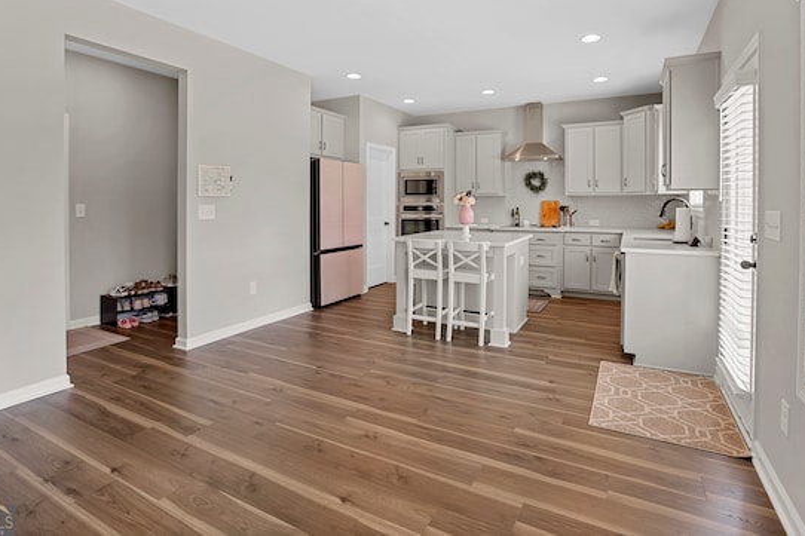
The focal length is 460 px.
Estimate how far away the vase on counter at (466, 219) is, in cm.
442.6
